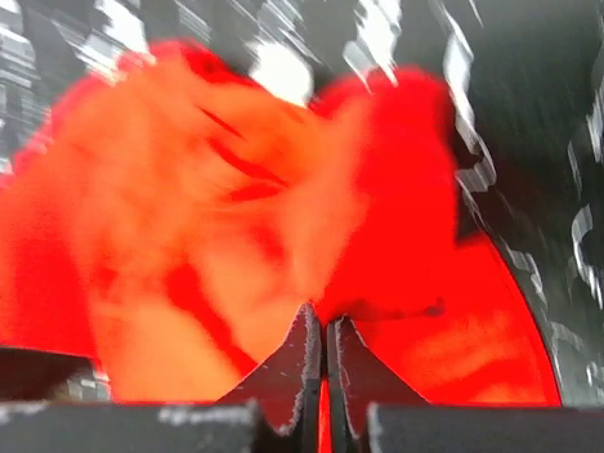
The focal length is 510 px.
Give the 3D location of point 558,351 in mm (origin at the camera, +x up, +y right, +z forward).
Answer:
(-62, 127, 239)

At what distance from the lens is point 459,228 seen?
0.863 ft

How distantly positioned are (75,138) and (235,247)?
0.186m

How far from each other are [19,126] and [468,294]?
41.4 centimetres

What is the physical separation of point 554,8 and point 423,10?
0.065 m

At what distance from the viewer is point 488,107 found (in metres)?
0.252

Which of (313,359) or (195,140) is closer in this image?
(313,359)

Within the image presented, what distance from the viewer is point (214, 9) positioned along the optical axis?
34.0 centimetres

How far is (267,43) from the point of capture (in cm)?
32.0

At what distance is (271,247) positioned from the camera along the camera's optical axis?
0.290m

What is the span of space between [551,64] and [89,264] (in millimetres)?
348

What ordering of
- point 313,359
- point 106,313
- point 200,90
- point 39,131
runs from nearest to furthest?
1. point 313,359
2. point 200,90
3. point 106,313
4. point 39,131

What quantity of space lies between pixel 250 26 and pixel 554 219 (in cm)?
21.5

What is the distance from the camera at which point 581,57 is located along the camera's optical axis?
0.751 ft

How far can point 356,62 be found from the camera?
289 millimetres

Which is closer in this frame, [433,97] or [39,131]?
[433,97]

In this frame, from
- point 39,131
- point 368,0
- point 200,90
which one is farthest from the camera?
point 39,131

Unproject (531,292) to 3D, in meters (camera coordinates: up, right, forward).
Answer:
(-0.033, 0.115, 0.245)

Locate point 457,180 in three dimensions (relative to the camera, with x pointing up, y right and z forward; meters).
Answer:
(0.024, 0.082, 0.262)

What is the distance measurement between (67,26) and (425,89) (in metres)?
0.308

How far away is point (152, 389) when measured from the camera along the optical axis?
355mm

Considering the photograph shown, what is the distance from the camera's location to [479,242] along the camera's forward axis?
254mm

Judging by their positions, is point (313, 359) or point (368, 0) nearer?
point (313, 359)
